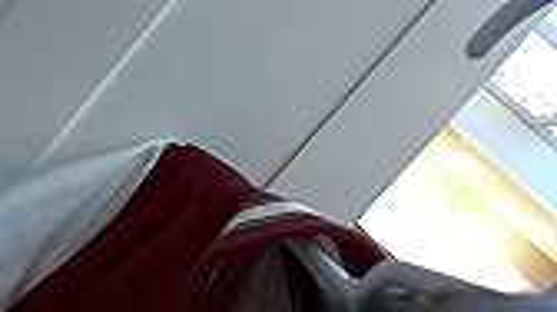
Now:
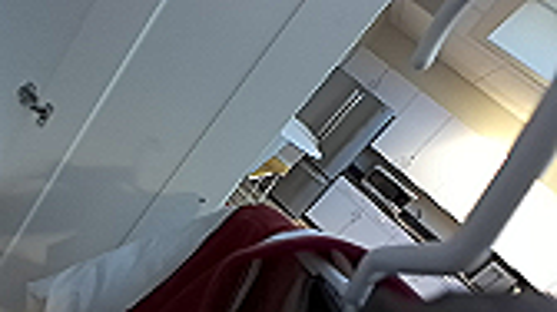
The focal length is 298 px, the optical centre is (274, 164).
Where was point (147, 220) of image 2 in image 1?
out of view
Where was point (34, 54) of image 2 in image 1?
out of view
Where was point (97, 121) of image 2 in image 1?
out of view
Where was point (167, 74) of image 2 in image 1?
out of view
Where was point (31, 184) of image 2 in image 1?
out of view
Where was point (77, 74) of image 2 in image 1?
out of view
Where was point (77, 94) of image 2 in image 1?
out of view
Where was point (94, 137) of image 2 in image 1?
out of view
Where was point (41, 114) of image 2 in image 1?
out of view
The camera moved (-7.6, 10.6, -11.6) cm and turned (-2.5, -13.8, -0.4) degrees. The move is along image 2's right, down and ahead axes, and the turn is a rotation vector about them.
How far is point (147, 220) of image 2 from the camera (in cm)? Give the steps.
Match in image 1: out of view, so can't triangulate
Depth by eye ~ 60.6 cm
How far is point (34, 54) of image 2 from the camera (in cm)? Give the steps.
Match in image 1: out of view, so can't triangulate
Depth by eye ~ 52.0 cm
